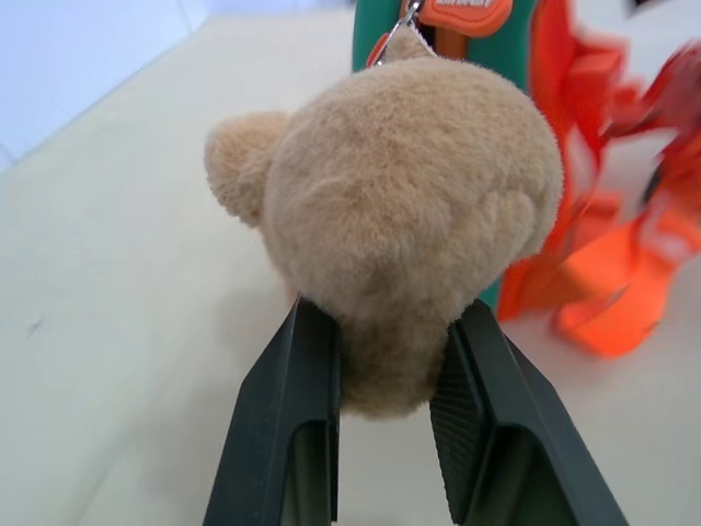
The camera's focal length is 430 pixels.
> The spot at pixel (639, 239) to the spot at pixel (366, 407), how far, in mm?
approximately 194 mm
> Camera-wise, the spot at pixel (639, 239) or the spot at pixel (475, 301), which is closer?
the spot at pixel (475, 301)
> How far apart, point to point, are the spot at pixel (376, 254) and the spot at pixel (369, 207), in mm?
approximately 7 mm
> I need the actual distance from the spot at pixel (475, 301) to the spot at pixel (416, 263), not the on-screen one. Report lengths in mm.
approximately 18 mm
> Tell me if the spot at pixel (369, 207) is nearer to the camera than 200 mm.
yes
